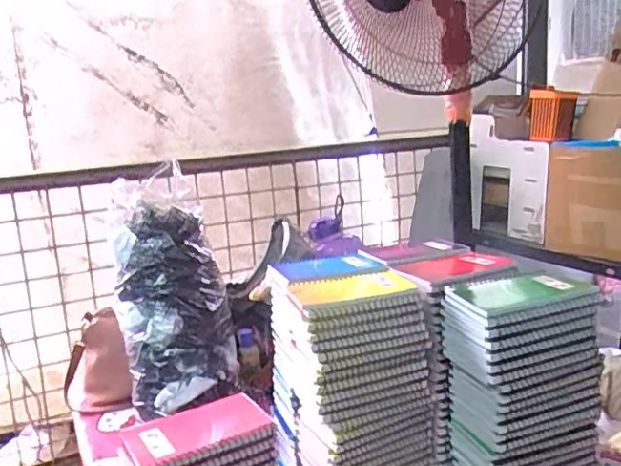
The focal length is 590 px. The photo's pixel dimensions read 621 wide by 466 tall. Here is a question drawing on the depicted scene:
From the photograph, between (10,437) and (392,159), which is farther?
(392,159)

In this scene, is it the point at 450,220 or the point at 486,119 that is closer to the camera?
the point at 486,119

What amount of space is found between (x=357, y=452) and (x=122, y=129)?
133.4 cm

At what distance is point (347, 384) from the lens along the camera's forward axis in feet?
2.04

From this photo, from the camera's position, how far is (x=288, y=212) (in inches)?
49.69

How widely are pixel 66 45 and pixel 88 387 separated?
1057 millimetres

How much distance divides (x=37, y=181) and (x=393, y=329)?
2.312 ft

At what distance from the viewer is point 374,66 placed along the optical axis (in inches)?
41.00

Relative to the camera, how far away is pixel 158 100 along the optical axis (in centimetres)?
172.5

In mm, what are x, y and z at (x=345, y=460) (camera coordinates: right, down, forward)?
(38, 243, 629)

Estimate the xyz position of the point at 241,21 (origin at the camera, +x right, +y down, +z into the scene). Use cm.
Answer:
(-21.1, -65.1, 181.2)

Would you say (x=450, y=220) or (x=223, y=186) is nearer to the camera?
(x=223, y=186)

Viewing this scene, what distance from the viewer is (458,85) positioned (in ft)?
3.13

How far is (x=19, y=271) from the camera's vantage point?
1035 millimetres

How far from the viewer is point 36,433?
108.2cm

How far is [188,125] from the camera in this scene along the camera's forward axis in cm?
174.3

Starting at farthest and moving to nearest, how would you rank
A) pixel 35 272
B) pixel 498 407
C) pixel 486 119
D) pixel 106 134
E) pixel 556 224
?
pixel 106 134 → pixel 486 119 → pixel 556 224 → pixel 35 272 → pixel 498 407

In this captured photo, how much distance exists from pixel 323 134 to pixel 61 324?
113.5 centimetres

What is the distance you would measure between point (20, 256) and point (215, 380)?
1.404 feet

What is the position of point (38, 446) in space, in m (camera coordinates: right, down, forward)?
(-0.503, 0.394, 1.088)

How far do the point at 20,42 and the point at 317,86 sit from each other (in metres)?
0.91

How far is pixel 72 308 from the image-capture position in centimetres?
107.9

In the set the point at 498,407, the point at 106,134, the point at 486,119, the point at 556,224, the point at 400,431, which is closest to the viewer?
the point at 498,407
